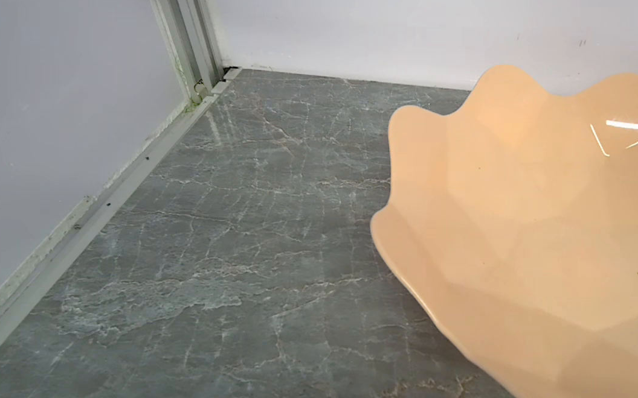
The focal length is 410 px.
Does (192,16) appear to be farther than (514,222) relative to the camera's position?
Yes

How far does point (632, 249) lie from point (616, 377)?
0.317ft

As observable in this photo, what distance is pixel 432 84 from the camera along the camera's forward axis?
0.439m

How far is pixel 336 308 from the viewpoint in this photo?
23.4 cm

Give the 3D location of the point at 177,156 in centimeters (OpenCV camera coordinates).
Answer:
(-10.5, -3.1, 35.8)

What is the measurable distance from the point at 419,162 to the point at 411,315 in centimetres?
8.5

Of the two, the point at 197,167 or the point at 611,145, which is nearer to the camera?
the point at 611,145

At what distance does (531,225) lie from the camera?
0.249 meters

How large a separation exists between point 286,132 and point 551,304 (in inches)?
9.79

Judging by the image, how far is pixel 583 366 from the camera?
0.172m

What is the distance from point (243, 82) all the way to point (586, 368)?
0.379 meters

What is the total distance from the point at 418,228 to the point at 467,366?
7.1 centimetres

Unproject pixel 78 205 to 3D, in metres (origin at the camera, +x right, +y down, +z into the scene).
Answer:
(-0.186, 0.006, 0.384)

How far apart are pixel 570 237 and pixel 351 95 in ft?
0.789

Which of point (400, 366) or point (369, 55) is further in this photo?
point (369, 55)

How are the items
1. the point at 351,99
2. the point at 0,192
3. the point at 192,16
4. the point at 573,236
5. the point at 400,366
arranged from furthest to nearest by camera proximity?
the point at 192,16, the point at 351,99, the point at 0,192, the point at 573,236, the point at 400,366

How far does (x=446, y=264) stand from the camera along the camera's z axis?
0.683 ft

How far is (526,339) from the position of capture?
18.5 cm

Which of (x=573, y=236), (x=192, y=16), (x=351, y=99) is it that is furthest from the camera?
(x=192, y=16)

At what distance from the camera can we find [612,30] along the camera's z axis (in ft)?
1.143

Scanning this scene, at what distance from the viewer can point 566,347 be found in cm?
18.4

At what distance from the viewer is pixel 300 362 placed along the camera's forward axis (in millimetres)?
215

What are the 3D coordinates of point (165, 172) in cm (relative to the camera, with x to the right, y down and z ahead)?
(-11.0, -1.9, 34.5)
